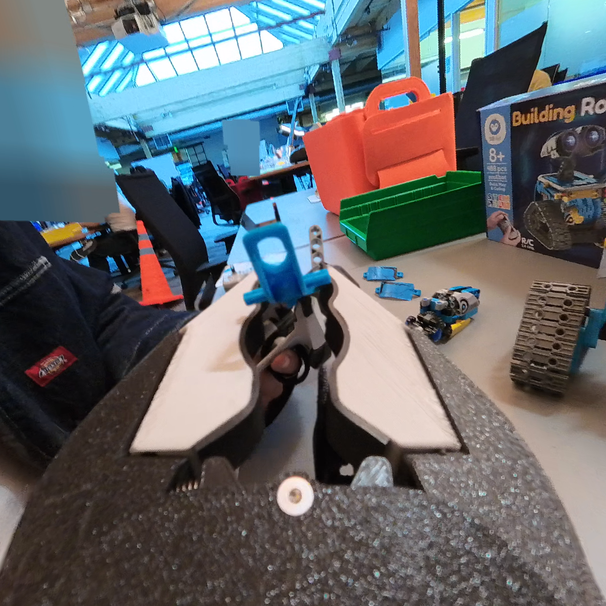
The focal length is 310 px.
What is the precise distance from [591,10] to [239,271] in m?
5.35

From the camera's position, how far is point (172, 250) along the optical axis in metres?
1.19

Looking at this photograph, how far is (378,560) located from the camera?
45 mm

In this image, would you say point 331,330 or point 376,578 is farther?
point 331,330

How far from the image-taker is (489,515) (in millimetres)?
53

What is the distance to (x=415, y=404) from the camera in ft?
0.24

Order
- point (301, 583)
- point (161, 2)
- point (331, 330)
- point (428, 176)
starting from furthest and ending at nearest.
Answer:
point (161, 2) > point (428, 176) > point (331, 330) > point (301, 583)

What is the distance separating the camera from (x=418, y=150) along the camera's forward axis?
750 mm

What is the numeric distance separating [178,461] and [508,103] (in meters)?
0.59

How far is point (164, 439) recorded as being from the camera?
0.06 meters

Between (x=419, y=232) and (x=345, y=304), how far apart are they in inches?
21.93

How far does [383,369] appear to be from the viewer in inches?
3.19

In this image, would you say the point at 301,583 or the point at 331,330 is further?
the point at 331,330

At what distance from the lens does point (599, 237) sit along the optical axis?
0.40 m

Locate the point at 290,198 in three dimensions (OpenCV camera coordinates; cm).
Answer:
(-7.6, -60.1, 174.7)

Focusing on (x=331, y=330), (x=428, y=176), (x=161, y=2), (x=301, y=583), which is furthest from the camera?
(x=161, y=2)

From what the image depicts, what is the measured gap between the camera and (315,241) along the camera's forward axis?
16.8cm

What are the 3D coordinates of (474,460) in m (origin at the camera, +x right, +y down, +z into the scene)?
(0.034, 0.031, 0.061)

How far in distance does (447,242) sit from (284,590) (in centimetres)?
67.3

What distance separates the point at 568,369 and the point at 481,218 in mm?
455

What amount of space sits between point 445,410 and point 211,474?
0.171 feet

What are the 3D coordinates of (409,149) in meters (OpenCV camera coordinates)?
(0.259, -0.374, 0.743)
